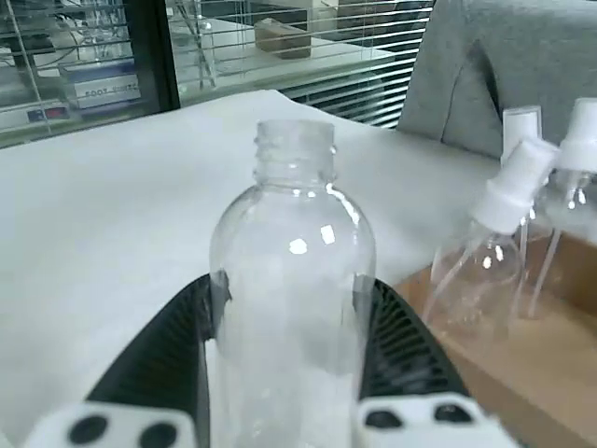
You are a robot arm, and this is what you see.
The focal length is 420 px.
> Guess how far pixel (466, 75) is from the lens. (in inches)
18.3 inches.
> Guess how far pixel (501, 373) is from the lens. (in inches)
10.2 inches.
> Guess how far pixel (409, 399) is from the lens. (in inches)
3.1 inches.
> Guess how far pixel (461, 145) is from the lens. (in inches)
20.4 inches.
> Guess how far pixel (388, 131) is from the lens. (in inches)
24.3 inches.
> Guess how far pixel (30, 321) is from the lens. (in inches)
11.6 inches.
